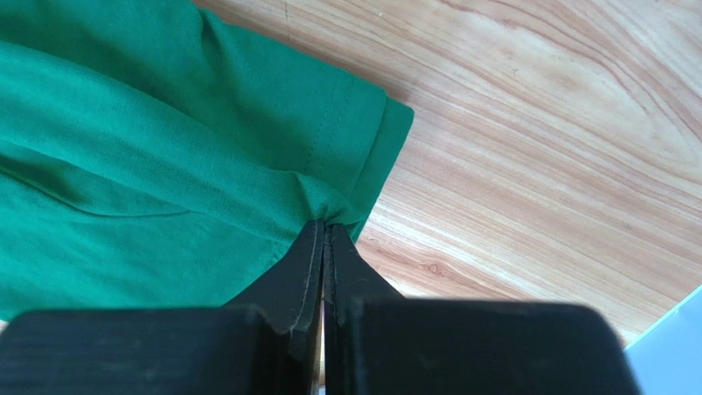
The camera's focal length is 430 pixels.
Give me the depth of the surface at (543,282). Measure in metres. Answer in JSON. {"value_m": 0.248}
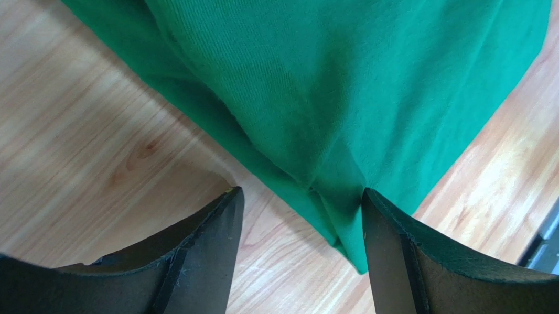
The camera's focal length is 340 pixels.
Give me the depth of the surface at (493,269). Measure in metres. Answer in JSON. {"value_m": 0.065}
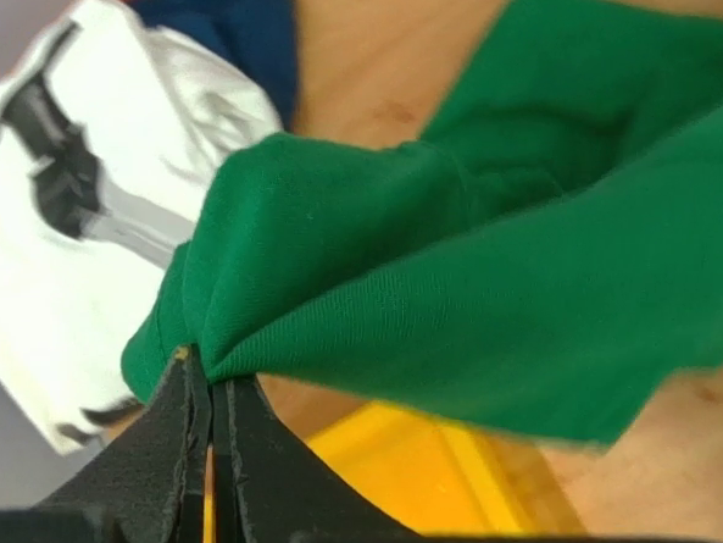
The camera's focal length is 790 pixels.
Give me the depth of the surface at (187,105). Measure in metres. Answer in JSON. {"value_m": 0.423}
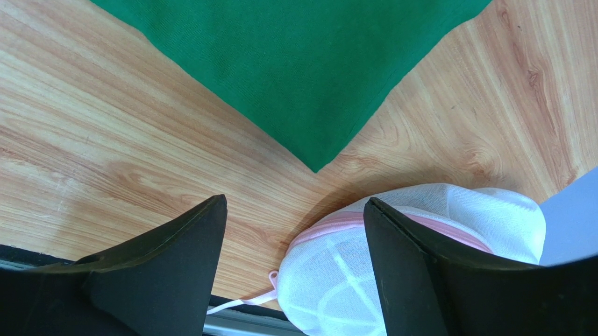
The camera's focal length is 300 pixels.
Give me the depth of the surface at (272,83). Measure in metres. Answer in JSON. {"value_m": 0.138}
